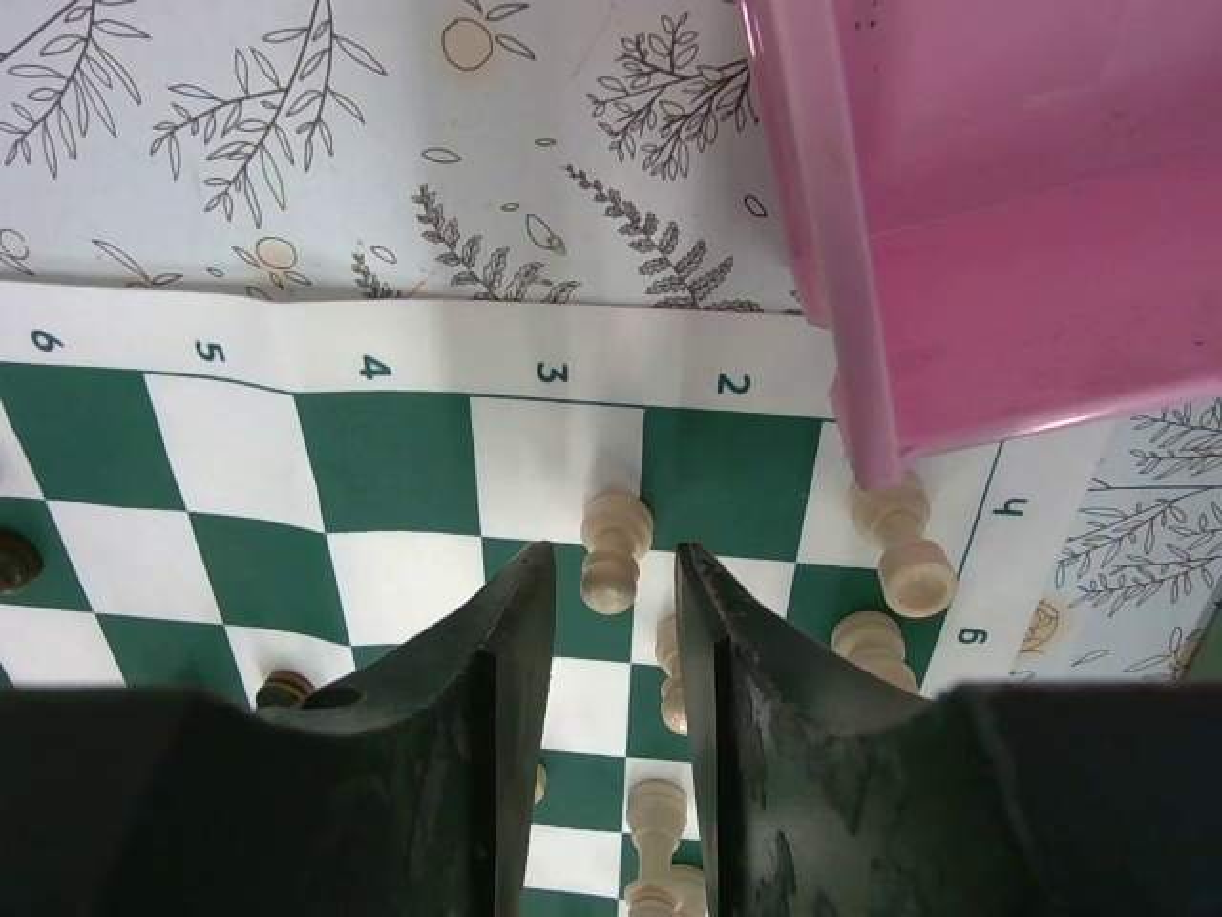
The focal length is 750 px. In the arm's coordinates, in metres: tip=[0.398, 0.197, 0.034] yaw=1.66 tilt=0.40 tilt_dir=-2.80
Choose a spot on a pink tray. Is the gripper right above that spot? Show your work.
Pink tray: at (999, 167)
Spot straight below the gripper: (612, 553)
Offset right in the picture ~ 0.065 m
Offset up in the picture ~ 0.073 m
Picture right, in the arm's axes = (cos(yaw), sin(yaw)) = (cos(1.66), sin(1.66)) = (-0.089, 0.996)
Picture up, in the arm's axes = (-sin(yaw), cos(yaw)) = (-0.996, -0.089)
Move = offset right * picture right + offset up * picture up = 0.065 * (-0.089, 0.996) + 0.073 * (-0.996, -0.089) = (-0.078, 0.058) m
Goal = tip + move = (0.398, 0.197) + (-0.078, 0.058) = (0.320, 0.255) m
Length of the move = sqrt((-0.078)**2 + 0.058**2) = 0.097 m
Lined up (within 0.02 m)? 0.097 >= 0.02, so no
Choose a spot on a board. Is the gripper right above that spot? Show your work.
Board: at (252, 491)
Spot straight below the gripper: (612, 553)
Offset right in the picture ~ -0.088 m
Offset up in the picture ~ 0.000 m
Picture right, in the arm's axes = (cos(yaw), sin(yaw)) = (cos(1.66), sin(1.66)) = (-0.089, 0.996)
Picture up, in the arm's axes = (-sin(yaw), cos(yaw)) = (-0.996, -0.089)
Move = offset right * picture right + offset up * picture up = -0.088 * (-0.089, 0.996) + 0.000 * (-0.996, -0.089) = (0.008, -0.088) m
Goal = tip + move = (0.398, 0.197) + (0.008, -0.088) = (0.406, 0.109) m
Length of the move = sqrt(0.008**2 + (-0.088)**2) = 0.088 m
Lined up (within 0.02 m)? 0.088 >= 0.02, so no
